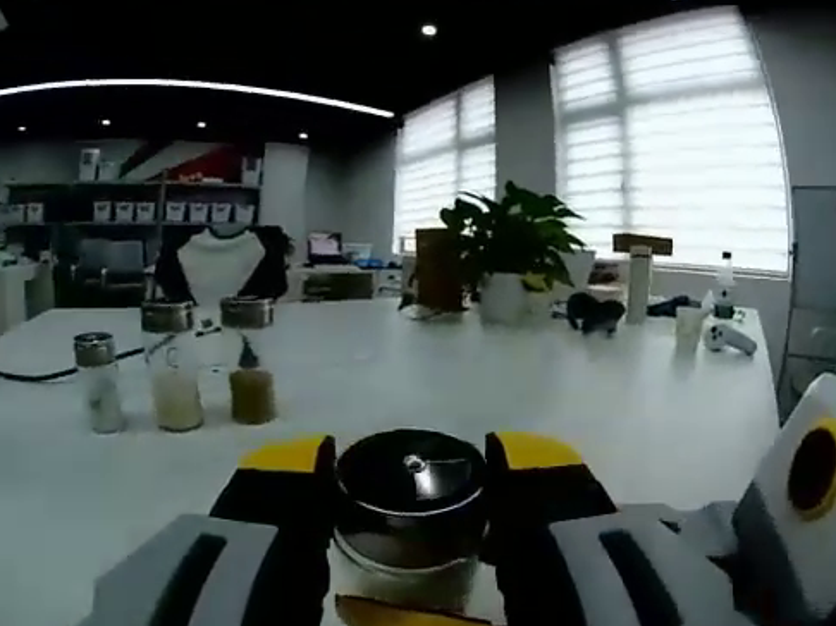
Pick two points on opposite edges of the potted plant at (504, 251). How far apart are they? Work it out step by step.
Actual size: about 29.4 cm
Edge pixels: (462, 267), (569, 229)
Size in pixels = sqrt((569 - 462)^2 + (267 - 229)^2) = 114 px
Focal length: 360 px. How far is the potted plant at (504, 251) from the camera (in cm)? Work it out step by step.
Depth = focal length * actual size / size in pixels = 360 * 29.4 / 114 = 92.8 cm
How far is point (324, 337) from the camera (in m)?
0.688
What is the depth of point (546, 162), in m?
2.616
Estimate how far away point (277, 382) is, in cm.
43.5
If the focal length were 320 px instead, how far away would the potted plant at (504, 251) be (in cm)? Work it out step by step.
Depth = focal length * actual size / size in pixels = 320 * 29.4 / 114 = 82.5 cm
